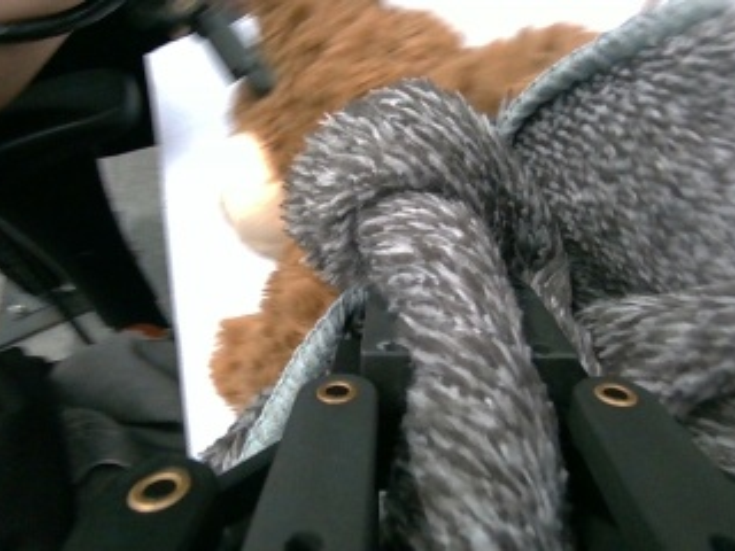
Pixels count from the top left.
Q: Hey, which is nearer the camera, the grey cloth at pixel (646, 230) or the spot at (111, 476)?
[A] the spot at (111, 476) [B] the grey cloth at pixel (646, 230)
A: B
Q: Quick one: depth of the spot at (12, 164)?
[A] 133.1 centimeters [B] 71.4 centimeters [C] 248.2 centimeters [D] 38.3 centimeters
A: D
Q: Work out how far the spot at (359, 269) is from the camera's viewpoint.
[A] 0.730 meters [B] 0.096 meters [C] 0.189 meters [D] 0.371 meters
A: B
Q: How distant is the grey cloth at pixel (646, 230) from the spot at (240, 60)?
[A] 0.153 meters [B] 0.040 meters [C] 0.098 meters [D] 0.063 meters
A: A
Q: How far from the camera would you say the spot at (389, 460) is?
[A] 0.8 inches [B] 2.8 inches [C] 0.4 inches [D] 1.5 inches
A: B
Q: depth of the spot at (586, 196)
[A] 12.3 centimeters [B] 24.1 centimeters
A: A
